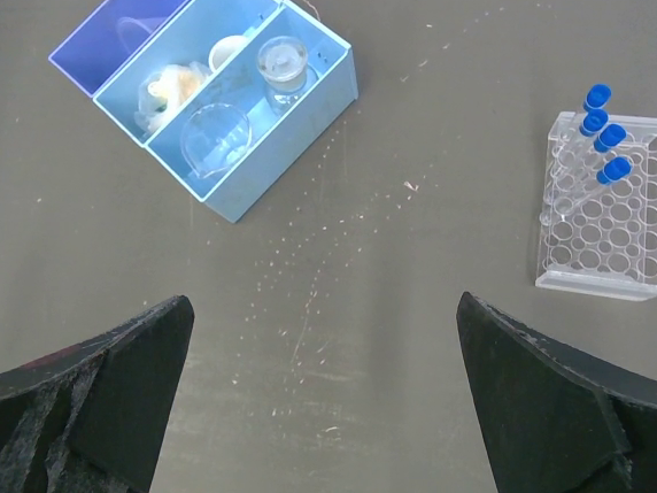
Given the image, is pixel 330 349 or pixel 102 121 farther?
pixel 102 121

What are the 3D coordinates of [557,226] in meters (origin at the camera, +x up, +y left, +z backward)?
(0.015, -0.181, -0.352)

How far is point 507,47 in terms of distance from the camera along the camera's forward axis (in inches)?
15.87

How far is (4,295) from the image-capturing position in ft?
1.42

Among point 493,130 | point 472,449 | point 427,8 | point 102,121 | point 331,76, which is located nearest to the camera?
point 472,449

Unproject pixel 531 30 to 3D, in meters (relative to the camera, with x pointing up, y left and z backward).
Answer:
(0.197, -0.185, -0.403)

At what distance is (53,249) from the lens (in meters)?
0.44

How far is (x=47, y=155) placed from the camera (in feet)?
1.53

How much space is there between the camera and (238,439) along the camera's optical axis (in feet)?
1.18

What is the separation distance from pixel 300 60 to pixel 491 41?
19.5cm

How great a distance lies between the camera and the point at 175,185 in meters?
0.43

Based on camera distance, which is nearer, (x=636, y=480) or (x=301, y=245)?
(x=636, y=480)

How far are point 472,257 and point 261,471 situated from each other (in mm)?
237

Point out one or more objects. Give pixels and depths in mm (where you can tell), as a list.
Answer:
- clear rectangular tube rack (603, 212)
- tiny clear glass flask (280, 63)
- clear round vessel (215, 137)
- pale yellowish packet (169, 85): 409 mm
- small white round dish (230, 51)

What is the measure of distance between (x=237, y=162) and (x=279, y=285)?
110 mm

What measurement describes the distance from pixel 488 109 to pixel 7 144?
19.39 inches

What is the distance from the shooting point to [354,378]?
35.5 cm

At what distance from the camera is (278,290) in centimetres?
38.5
